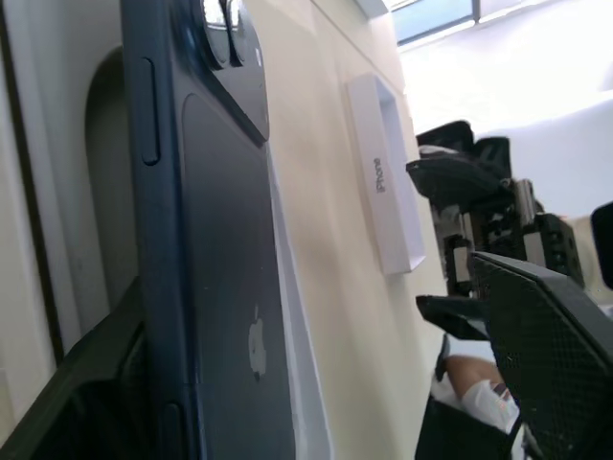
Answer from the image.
Q1. So how far away from us is the white lid at pixel (387, 182) in this picture?
Options: 231 millimeters | 540 millimeters | 353 millimeters | 826 millimeters
A1. 353 millimeters

Q2. So how far away from us is pixel (200, 142) in this picture?
Options: 39 millimeters | 135 millimeters | 21 millimeters | 72 millimeters
A2. 72 millimeters

Q3. So how far away from us is pixel (312, 321) in this picture?
Options: 136 millimeters | 207 millimeters
A3. 207 millimeters

Q4. So how far away from us is pixel (367, 332) in this picture?
Options: 204 millimeters | 292 millimeters
A4. 292 millimeters

Q5. So how far away from us is pixel (32, 252) in this picture?
Options: 77 millimeters | 272 millimeters | 145 millimeters
A5. 77 millimeters

